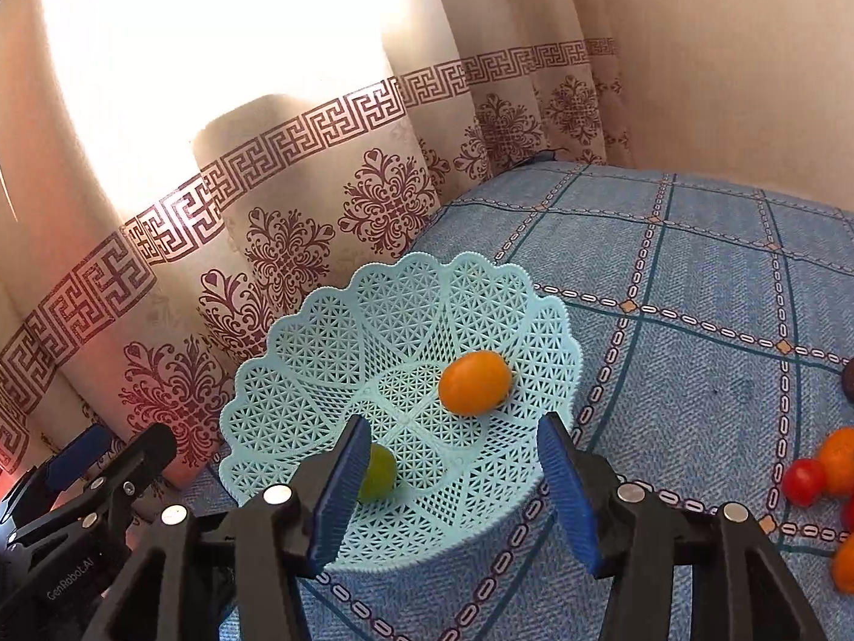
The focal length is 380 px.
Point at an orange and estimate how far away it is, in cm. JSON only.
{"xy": [476, 384], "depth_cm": 20.5}
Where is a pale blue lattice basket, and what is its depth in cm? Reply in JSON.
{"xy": [368, 348], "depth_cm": 27.6}
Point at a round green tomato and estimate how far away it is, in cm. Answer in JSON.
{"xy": [382, 471], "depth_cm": 18.0}
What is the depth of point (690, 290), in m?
0.243
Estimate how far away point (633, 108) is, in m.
0.830
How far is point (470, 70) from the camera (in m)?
0.488
